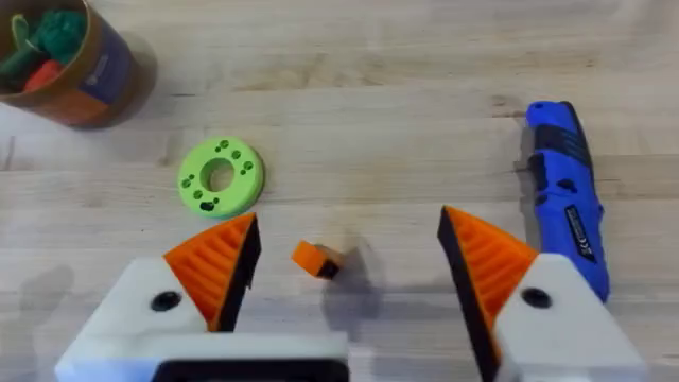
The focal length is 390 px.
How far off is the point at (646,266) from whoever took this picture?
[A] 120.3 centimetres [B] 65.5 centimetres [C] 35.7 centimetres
C
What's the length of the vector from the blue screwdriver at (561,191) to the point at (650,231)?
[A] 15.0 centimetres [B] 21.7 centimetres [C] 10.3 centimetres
C
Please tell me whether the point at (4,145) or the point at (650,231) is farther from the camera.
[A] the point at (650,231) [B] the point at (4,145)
B
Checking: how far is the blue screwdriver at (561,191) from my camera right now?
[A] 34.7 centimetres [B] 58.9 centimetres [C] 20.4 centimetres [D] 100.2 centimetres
A
